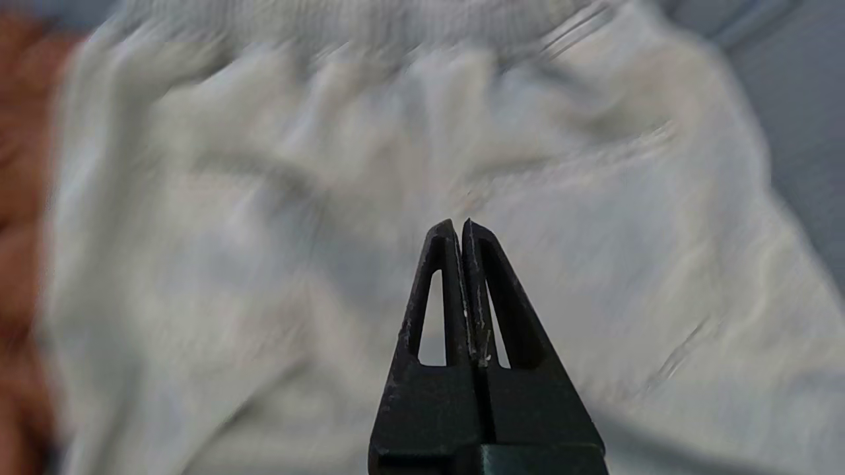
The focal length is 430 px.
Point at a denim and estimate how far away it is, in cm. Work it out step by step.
Pixel: (263, 230)
Endpoints: (46, 237), (806, 237)
Size in pixels = 806 - 46 = 760 px
Real size ~ 50.7 cm
Distance from the camera = focal length * real size / size in pixels = 430 * 50.7 / 760 = 28.7 cm
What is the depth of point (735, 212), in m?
0.24
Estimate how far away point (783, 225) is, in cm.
25.3
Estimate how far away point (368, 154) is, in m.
0.27
